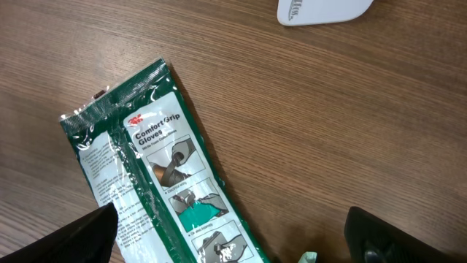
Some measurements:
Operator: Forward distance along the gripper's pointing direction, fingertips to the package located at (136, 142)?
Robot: 14.3cm
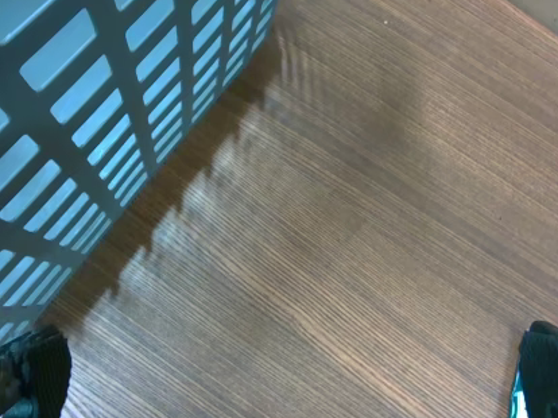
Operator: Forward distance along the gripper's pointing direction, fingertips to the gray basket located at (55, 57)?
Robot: 5.9cm
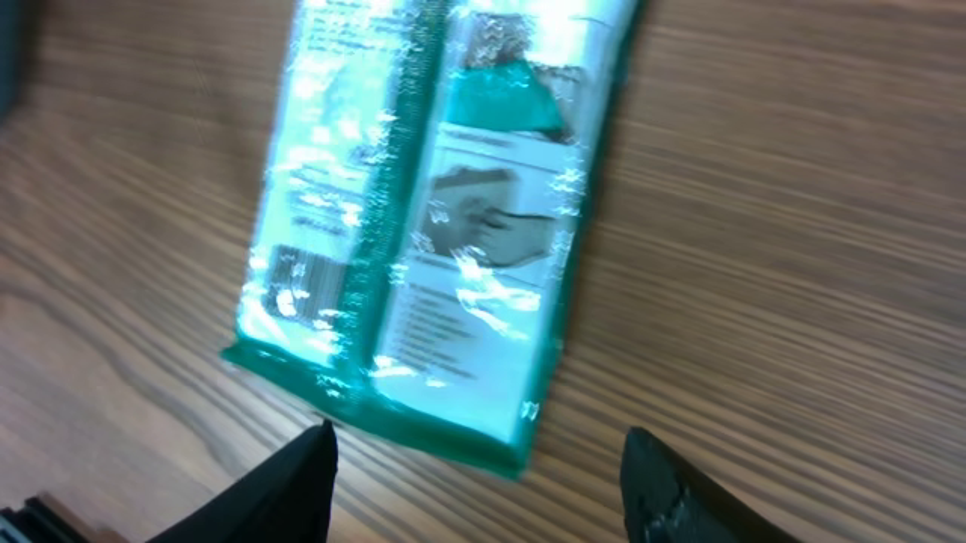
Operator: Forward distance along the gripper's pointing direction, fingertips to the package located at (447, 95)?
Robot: 11.4cm
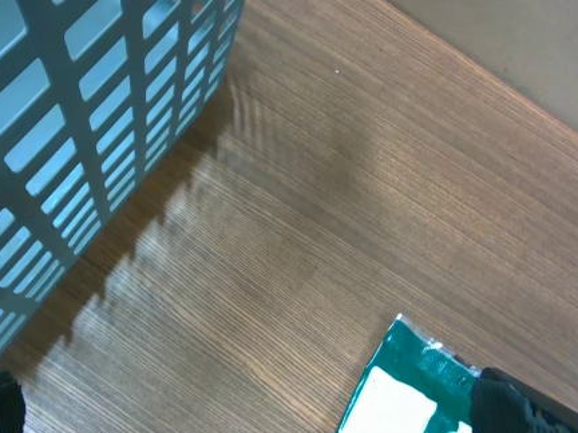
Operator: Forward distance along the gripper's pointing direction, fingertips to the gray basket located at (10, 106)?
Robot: 5.8cm
